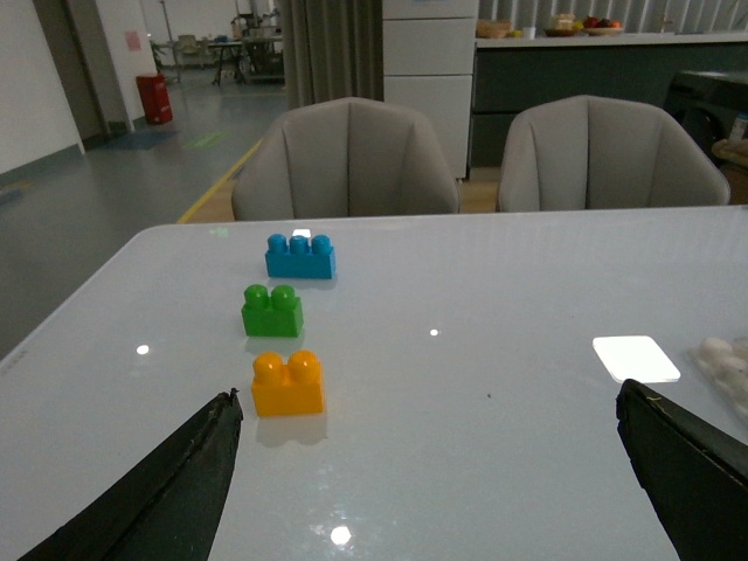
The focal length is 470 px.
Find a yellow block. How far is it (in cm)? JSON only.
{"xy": [289, 387], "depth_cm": 42.5}
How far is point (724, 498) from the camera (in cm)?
7.3
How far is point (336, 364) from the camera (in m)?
0.51
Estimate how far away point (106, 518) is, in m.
0.07
